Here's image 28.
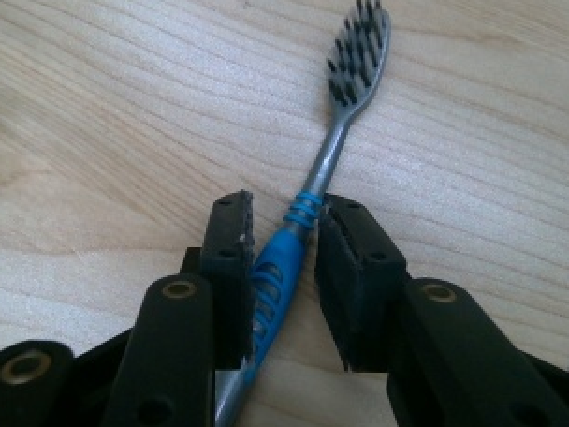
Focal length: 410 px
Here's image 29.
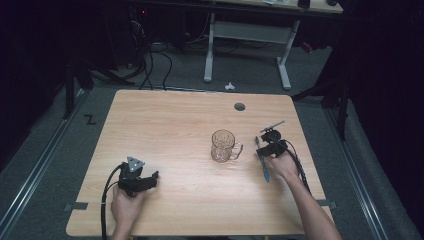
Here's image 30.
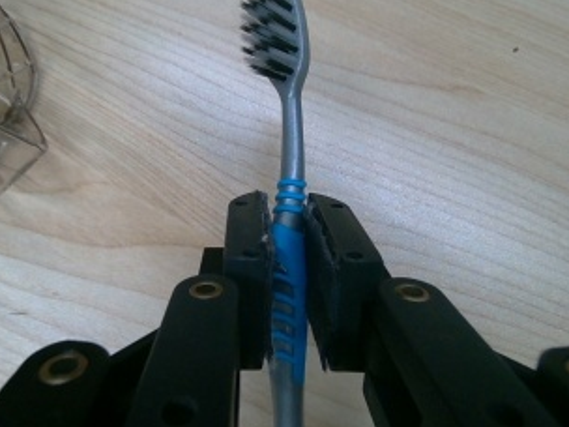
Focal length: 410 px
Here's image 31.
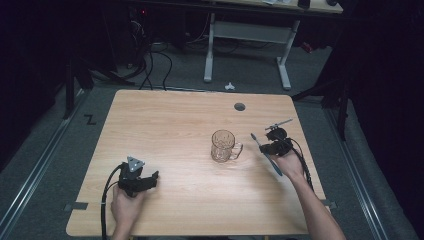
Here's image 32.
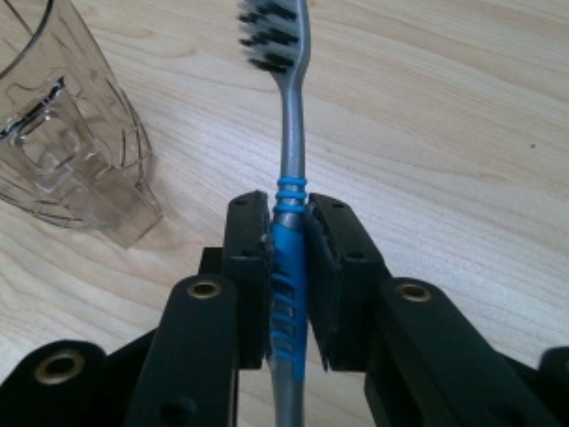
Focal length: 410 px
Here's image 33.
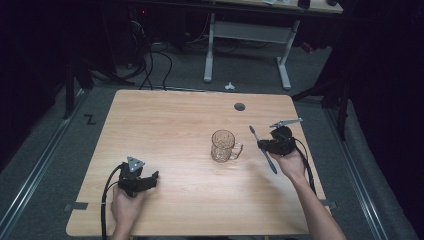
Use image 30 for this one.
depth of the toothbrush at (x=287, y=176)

Roughly 9.9 centimeters

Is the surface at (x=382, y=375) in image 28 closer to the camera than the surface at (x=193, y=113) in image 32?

Yes

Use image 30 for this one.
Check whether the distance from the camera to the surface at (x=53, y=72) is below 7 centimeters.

No

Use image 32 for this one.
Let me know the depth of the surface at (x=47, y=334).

Roughly 18.0 centimeters

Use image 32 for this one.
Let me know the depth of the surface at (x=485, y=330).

Roughly 17.4 centimeters

